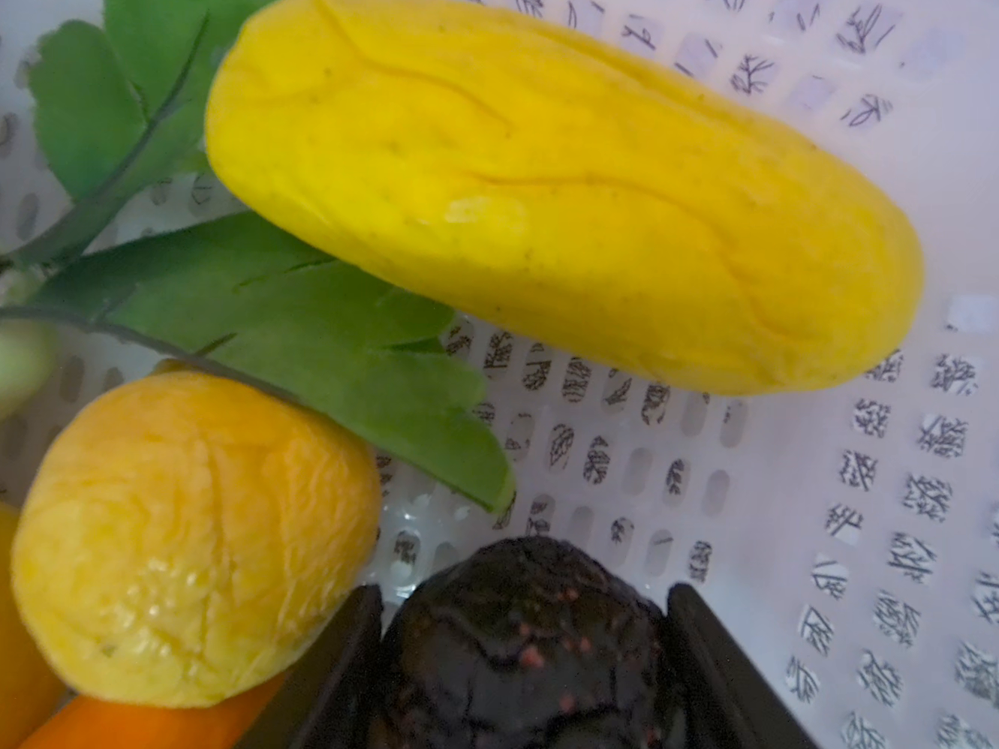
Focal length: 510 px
In pixel coordinates with the origin at the top-left and y increasing downward, which has the larger y value: the yellow toy fruit at pixel x=526, y=174 or the orange fruit at pixel x=106, y=746?
The orange fruit
Would turning the camera to the right make the white perforated basket at pixel x=961, y=536 drift toward the edge of the frame?
No
In image coordinates where x increases rightward, what sign, negative or positive, does the horizontal displacement from the yellow toy fruit at pixel x=526, y=174 to the yellow round fruit at pixel x=200, y=524 have?
Negative
In standard image coordinates, where y grows downward, which of the yellow round fruit at pixel x=200, y=524 or the yellow toy fruit at pixel x=526, y=174 has the larger y value?
The yellow round fruit
Which side of the yellow round fruit at pixel x=200, y=524 needs a block so the yellow toy fruit at pixel x=526, y=174 can't slide sideways into it, left or right, from the camera's view?
Right
